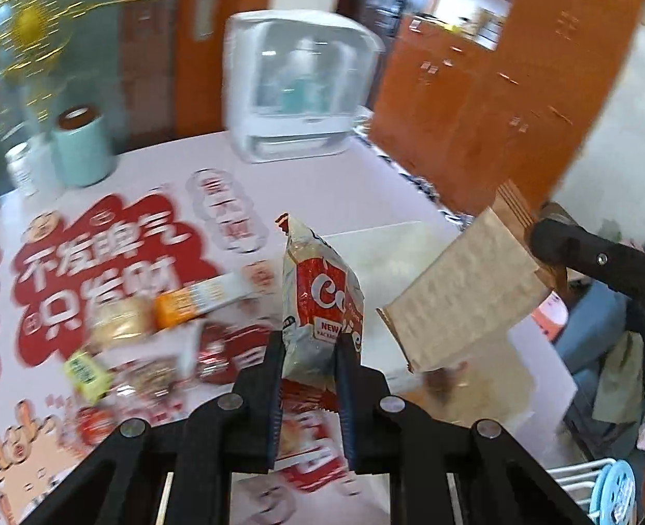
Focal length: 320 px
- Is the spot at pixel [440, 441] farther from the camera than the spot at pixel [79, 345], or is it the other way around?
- The spot at pixel [79, 345].
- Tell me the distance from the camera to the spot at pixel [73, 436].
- 0.23 metres.
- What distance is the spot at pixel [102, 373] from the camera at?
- 0.28 metres.
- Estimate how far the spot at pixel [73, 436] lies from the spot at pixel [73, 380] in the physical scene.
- 0.07 metres.
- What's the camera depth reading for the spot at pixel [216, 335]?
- 0.34 metres.
